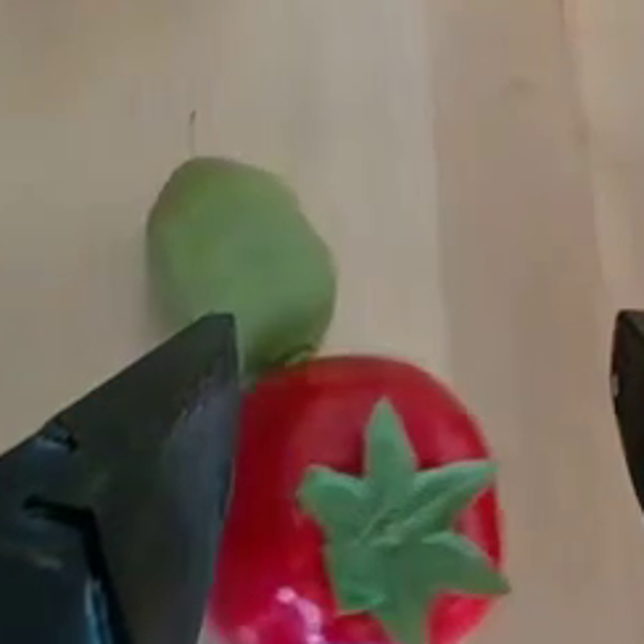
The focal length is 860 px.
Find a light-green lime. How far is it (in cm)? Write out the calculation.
Location: (244, 257)
Opposite edges: (148, 216), (333, 311)
Apparent size = √((333 - 148)² + (311 - 216)²) = 208 px
Real size ≈ 5.2 cm
Depth = focal length × real size / apparent size = 860 × 5.2 / 208 = 21.5 cm
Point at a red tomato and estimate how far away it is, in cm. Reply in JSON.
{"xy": [354, 508], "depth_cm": 16.0}
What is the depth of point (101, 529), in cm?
6.3
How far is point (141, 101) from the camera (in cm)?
26.2
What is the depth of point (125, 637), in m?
0.069
